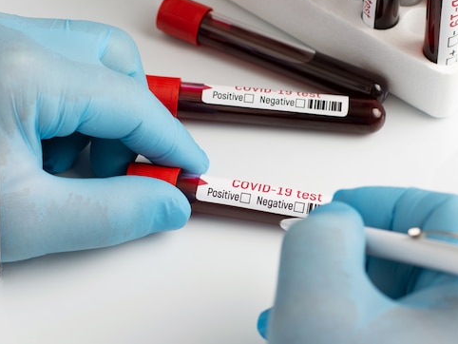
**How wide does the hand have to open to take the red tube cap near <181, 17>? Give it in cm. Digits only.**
1.8

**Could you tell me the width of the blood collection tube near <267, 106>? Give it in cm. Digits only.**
1.5

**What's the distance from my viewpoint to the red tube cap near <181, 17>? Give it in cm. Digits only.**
60.3

